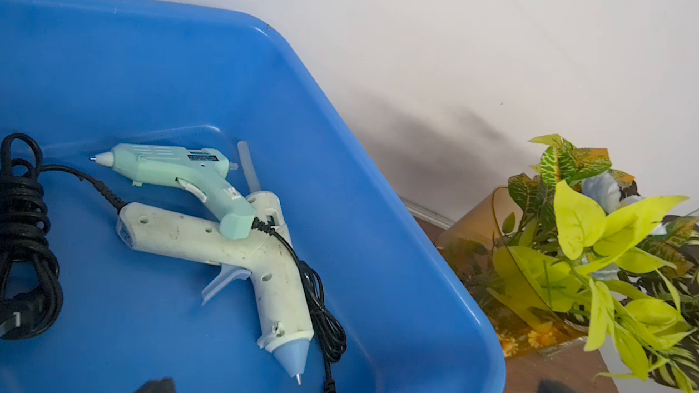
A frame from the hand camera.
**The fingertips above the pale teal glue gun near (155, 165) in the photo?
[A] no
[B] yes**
A

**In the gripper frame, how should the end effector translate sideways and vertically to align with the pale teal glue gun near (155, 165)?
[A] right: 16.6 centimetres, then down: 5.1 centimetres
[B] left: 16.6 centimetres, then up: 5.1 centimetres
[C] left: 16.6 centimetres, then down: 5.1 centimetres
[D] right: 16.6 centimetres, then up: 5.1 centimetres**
C

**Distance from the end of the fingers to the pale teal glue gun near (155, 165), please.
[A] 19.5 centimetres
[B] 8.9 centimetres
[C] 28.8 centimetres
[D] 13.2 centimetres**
C

